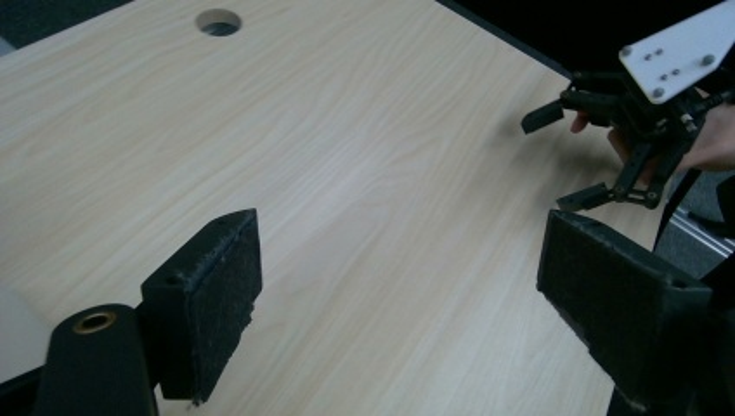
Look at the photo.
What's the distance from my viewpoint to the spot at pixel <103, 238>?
11.1 inches
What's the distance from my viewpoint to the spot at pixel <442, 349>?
11.3 inches
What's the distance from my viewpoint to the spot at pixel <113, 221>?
11.4 inches
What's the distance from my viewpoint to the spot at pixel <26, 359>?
9.3 inches
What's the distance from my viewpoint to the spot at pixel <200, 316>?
2.7 inches
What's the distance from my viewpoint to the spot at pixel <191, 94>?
14.4 inches
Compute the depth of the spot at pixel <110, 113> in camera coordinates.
13.3 inches
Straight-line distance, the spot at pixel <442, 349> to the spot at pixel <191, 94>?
12.8 inches
